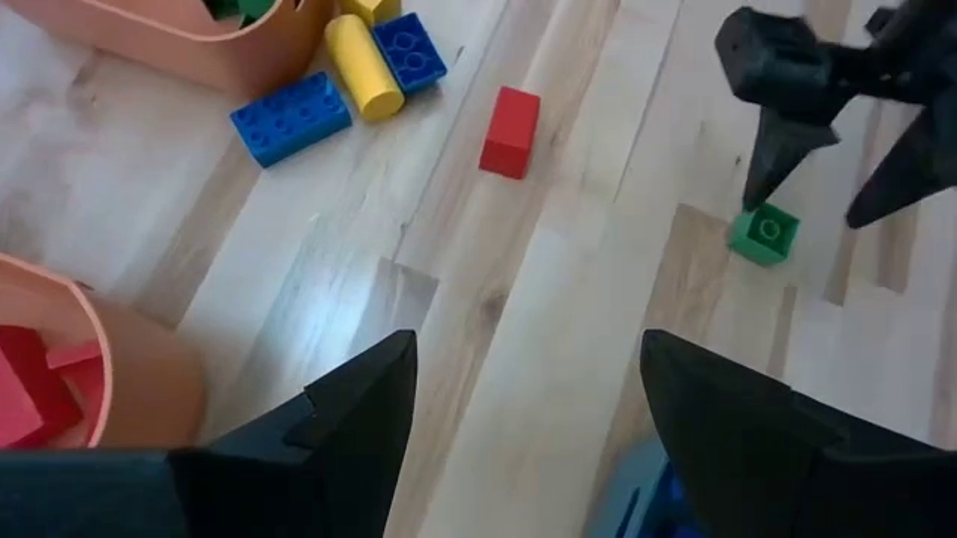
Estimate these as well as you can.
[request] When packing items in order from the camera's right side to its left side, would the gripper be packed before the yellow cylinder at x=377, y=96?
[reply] Yes.
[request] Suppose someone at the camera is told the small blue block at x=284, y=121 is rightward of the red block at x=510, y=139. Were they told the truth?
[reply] No.
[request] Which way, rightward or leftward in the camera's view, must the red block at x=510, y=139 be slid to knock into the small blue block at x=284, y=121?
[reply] Leftward.
